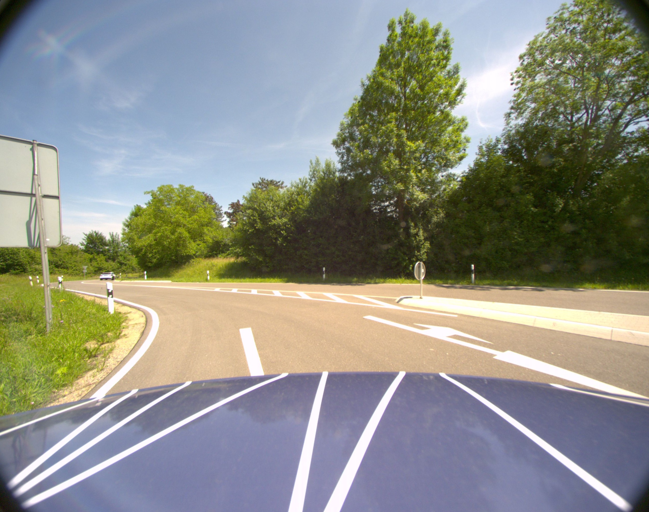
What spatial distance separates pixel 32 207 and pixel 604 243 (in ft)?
70.1

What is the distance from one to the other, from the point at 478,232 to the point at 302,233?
13333 millimetres

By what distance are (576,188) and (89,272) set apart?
3089 inches

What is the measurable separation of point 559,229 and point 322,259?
14473 millimetres

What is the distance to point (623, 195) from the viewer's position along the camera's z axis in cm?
1039

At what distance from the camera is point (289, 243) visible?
2115 centimetres

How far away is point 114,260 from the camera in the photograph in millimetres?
61781

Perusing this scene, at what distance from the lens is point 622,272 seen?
11.1 meters

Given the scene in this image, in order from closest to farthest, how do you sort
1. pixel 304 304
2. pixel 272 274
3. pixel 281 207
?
1. pixel 304 304
2. pixel 272 274
3. pixel 281 207

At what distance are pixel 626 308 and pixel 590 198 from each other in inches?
329

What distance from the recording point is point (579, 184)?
1235 centimetres

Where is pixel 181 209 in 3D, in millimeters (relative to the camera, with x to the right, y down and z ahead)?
(-17794, -6030, 28112)

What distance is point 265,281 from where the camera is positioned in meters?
18.0

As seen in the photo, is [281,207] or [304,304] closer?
[304,304]

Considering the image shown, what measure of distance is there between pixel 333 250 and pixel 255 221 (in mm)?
8067

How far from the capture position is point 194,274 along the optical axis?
2649 cm

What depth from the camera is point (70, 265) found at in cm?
4918

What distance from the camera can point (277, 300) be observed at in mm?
9446

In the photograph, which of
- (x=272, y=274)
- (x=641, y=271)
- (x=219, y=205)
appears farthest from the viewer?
(x=219, y=205)

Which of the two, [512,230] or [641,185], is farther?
[512,230]

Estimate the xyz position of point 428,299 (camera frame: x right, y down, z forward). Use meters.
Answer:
(4.02, 1.62, 8.96)

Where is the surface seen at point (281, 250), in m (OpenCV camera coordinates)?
(-4.21, -0.73, 21.41)

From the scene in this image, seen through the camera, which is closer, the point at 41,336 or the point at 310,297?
the point at 41,336
